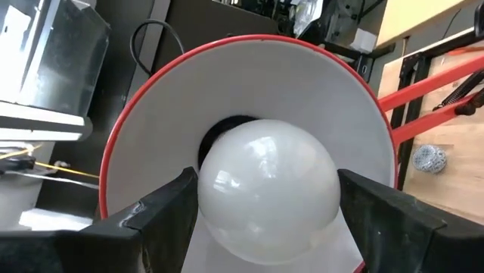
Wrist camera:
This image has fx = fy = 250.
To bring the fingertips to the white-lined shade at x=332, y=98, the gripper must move four centimetres right, three centimetres up and four centimetres forward.
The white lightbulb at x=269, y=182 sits nine centimetres from the camera.
